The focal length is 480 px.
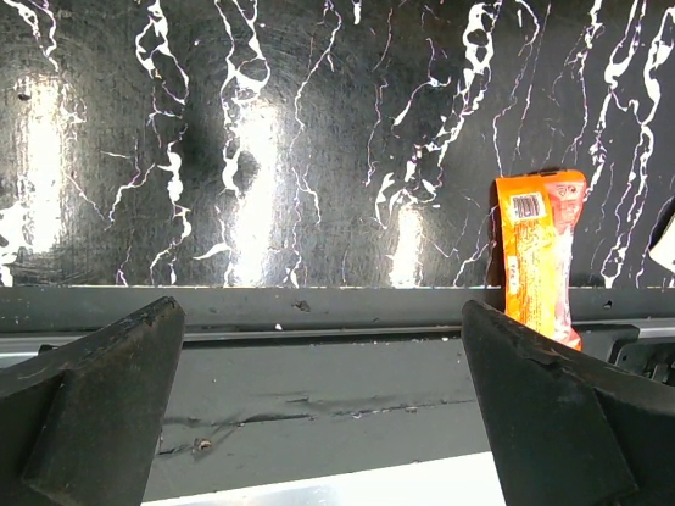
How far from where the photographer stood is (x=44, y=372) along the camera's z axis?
0.272 ft

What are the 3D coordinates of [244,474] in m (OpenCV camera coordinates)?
(-0.070, 0.167, 0.356)

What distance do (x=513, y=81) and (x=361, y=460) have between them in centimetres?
31.6

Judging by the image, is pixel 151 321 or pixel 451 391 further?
pixel 451 391

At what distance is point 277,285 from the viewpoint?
325 mm

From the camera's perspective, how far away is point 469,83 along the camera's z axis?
0.328 m

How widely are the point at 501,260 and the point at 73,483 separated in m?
0.352

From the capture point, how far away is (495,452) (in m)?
0.123

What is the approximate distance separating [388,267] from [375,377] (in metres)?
0.090

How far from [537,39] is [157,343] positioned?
334 millimetres

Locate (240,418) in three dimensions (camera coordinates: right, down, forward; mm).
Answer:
(-70, 120, 343)

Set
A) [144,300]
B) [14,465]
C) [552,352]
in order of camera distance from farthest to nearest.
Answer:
[144,300] > [552,352] > [14,465]

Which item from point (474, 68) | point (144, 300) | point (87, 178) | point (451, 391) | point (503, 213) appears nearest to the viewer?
point (87, 178)

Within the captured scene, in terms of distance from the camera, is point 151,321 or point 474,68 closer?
point 151,321

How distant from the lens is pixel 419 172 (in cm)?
33.6

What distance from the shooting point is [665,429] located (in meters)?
0.063

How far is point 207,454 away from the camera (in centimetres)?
34.1

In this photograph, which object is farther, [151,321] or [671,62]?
[671,62]

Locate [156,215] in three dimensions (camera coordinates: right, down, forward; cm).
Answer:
(-10.9, -2.3, 28.5)

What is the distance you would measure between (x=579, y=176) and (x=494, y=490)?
0.308 meters

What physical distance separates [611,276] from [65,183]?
1.446ft

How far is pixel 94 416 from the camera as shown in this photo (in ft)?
0.295

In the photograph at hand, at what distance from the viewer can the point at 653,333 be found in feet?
1.555
